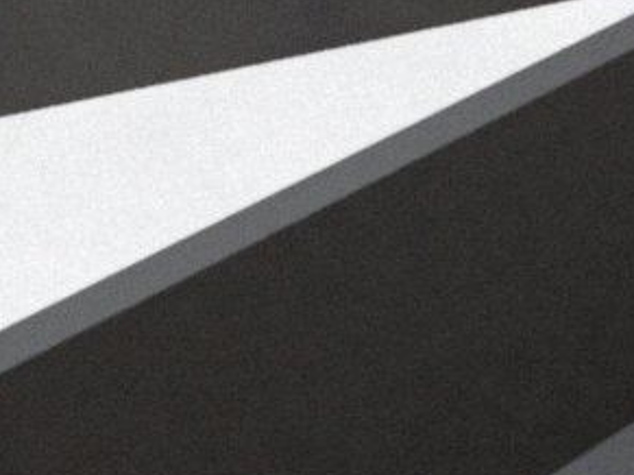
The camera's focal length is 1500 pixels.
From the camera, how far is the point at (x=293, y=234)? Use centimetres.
24.7cm

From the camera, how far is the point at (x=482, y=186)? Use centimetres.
27.1cm

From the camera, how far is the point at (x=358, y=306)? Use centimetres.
27.6cm

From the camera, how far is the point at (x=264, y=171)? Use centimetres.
47.0cm

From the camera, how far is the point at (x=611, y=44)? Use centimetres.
26.7cm

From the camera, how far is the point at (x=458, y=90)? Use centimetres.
48.8cm

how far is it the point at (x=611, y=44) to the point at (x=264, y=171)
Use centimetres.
21.5cm

